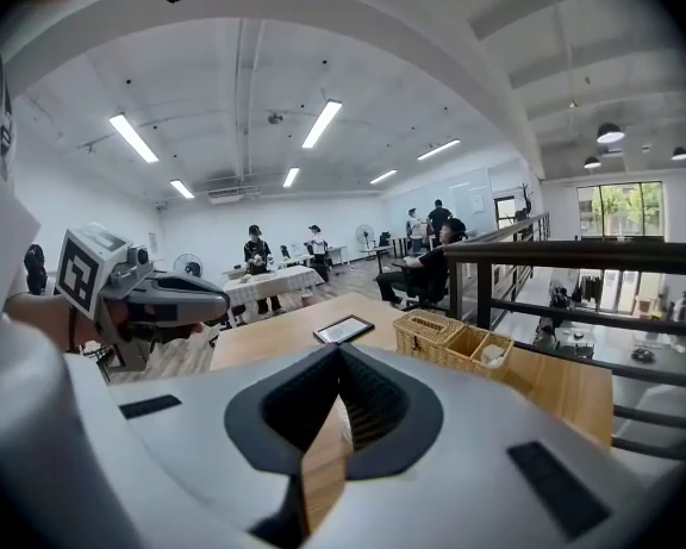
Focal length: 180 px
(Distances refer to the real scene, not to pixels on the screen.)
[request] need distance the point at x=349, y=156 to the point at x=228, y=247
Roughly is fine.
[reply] 4.6 meters.
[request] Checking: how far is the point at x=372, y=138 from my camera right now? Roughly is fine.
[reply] 4.0 meters.
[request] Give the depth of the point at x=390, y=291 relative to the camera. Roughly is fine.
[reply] 2.4 meters.
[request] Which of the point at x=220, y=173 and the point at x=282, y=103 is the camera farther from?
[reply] The point at x=220, y=173.
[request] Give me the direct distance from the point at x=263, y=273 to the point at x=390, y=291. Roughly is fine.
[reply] 1.9 meters.
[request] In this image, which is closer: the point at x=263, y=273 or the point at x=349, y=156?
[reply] The point at x=263, y=273.
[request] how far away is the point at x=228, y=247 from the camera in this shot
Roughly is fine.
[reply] 4.8 meters.
